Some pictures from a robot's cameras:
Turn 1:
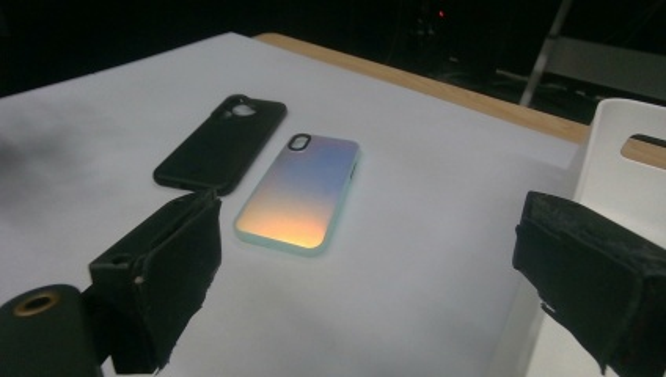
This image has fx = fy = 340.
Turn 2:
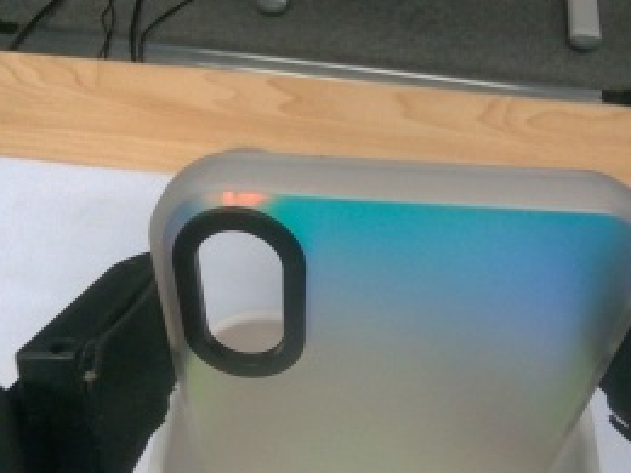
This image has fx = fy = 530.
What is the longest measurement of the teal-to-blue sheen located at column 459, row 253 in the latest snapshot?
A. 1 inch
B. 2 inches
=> B
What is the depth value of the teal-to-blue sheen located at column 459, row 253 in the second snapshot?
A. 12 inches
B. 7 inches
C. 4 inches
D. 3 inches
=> D
